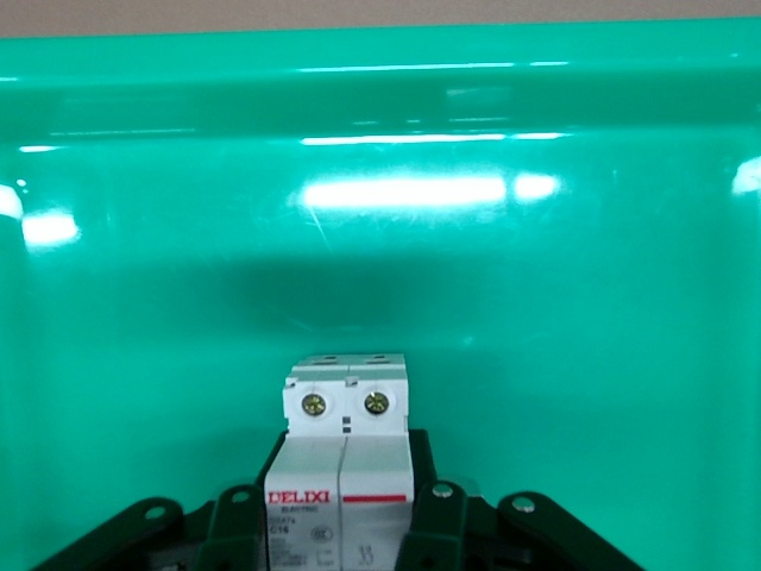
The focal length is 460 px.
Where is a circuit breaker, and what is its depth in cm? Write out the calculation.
Location: (339, 482)
Endpoints: (274, 462), (410, 462)
Apparent span = 410 − 274 = 136 px
Physical span ≈ 3.6 cm
Distance from the camera = focal length × physical span / apparent span = 460 × 3.6 / 136 = 12.2 cm
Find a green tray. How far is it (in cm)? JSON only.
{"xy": [516, 207], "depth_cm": 16.2}
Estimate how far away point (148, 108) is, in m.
0.14
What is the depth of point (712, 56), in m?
0.13
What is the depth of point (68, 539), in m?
0.17
